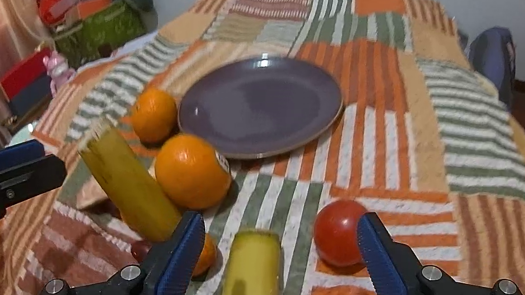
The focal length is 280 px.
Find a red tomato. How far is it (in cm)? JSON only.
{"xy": [336, 223], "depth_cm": 18.6}
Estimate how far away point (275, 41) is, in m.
0.49
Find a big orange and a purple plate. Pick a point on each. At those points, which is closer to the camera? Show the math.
Big orange: at (192, 174), depth ≈ 20.8 cm
Purple plate: at (255, 107), depth ≈ 33.3 cm
Comparison: 20.8 < 33.3
Closer to the camera: big orange
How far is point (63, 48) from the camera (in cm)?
126.1
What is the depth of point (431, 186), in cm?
23.5
